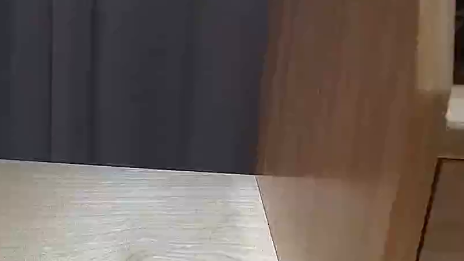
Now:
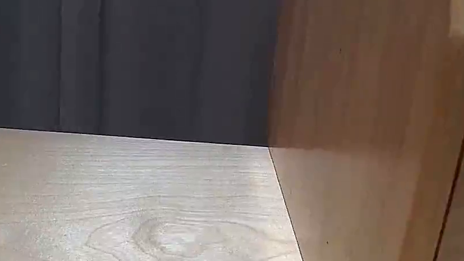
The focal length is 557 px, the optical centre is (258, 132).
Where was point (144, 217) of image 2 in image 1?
[131, 249]
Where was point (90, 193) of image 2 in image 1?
[78, 226]
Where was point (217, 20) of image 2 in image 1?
[207, 46]
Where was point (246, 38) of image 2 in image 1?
[235, 63]
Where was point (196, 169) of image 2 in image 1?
[184, 200]
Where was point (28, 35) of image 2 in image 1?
[19, 61]
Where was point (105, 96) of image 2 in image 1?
[96, 121]
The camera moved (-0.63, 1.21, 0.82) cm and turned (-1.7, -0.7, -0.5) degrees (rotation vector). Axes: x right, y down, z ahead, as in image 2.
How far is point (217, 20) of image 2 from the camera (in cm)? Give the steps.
Match in image 1: (207, 46)
Lens distortion: small
With the camera's turn undone = (207, 46) rotated by (1.7, 0.7, 0.5) degrees = (214, 29)
Disparity in y = 29 - 20 = 9 px, too small to triangulate
Depth ≈ 100.1 cm
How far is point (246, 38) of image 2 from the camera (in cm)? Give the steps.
Match in image 1: (235, 63)
Lens distortion: small
With the camera's turn undone = (235, 63) rotated by (1.7, 0.7, 0.5) degrees = (242, 46)
Disparity in y = 46 - 38 = 8 px, too small to triangulate
Depth ≈ 101.4 cm
